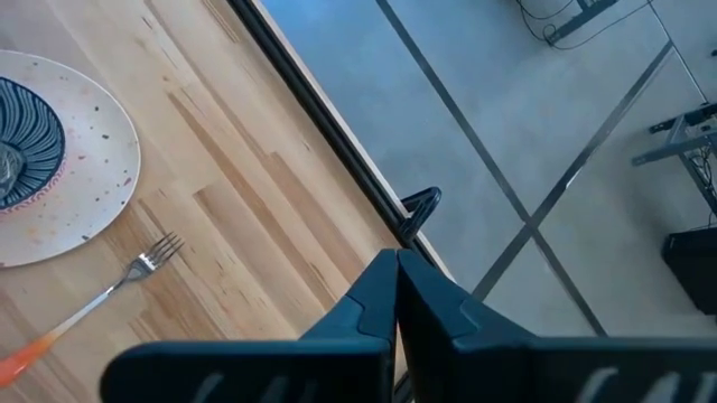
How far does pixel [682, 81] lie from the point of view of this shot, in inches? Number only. 149.5
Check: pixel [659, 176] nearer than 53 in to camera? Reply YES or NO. NO.
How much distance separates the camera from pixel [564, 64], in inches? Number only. 117.0
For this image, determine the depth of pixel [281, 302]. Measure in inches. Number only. 16.7
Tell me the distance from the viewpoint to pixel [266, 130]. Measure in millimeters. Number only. 467
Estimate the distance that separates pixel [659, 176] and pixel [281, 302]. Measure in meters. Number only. 4.024
